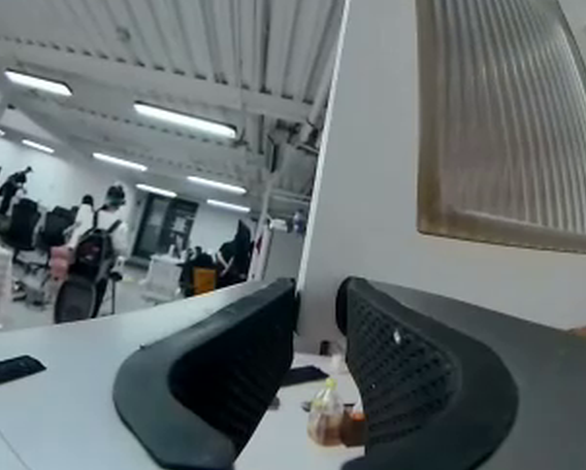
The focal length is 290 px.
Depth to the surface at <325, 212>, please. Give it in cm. 12.2
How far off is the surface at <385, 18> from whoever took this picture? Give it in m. 0.122
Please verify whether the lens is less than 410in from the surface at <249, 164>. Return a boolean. True
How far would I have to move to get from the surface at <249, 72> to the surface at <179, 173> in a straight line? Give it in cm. 245.8
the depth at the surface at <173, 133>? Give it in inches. 160.5
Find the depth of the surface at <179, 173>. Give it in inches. 175.2
